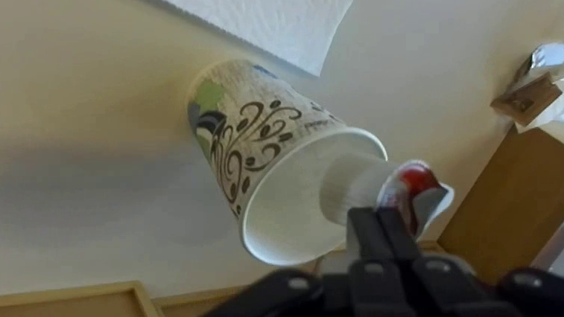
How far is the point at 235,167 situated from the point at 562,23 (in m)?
0.379

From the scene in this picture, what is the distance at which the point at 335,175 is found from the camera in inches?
7.50

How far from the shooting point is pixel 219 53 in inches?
13.26

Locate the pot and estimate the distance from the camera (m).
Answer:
(352, 190), 0.179 m

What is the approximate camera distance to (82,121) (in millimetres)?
319

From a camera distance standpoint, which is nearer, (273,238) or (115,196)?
(273,238)

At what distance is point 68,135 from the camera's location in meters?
0.320

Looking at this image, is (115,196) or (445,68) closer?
(115,196)

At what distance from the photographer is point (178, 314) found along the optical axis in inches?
17.54

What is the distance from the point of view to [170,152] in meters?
0.365

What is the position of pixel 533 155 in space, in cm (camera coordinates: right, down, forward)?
(25.2, -0.3, 55.0)

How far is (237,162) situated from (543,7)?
34.1 centimetres

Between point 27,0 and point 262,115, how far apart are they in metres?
0.127

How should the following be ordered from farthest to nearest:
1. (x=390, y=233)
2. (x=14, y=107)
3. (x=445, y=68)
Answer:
(x=445, y=68) > (x=14, y=107) > (x=390, y=233)

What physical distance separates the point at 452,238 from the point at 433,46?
282 mm

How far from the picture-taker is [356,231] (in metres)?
0.152

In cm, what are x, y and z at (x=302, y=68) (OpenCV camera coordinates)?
(1.4, -6.0, 36.4)

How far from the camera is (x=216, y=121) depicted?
0.309m
